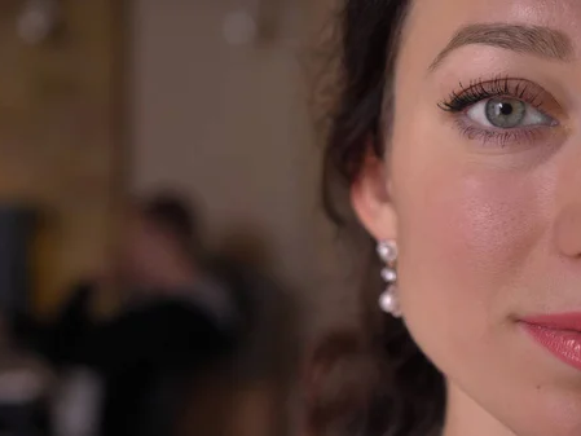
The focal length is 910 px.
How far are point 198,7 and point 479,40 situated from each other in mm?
3052

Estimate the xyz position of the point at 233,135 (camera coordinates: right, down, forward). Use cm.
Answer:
(-22, -33, 358)

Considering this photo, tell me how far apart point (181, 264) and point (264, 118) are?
770 millimetres

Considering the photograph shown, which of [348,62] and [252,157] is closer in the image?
[348,62]

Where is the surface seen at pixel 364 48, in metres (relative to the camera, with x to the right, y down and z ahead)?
(0.06, -0.14, 0.78)

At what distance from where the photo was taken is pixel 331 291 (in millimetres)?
1563

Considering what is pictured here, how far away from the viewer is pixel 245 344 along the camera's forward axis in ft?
11.2

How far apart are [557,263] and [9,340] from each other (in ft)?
9.89

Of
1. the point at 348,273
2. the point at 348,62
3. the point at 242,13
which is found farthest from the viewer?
the point at 242,13

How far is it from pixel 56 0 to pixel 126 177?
74 centimetres

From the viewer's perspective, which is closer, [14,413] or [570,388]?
[570,388]

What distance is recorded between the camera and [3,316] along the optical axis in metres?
3.43

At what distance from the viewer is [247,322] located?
336 centimetres

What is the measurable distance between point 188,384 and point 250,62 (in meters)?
1.27

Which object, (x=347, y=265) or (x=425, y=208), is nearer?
(x=425, y=208)

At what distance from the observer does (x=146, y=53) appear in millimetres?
3555

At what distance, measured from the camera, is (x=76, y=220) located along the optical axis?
361 cm

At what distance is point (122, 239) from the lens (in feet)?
11.8

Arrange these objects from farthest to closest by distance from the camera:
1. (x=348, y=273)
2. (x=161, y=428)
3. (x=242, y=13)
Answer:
(x=242, y=13) > (x=161, y=428) > (x=348, y=273)

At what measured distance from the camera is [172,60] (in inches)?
140

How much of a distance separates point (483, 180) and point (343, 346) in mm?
426

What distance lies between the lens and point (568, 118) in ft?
1.89

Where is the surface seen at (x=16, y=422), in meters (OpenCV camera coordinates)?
(-0.86, 0.64, 2.84)
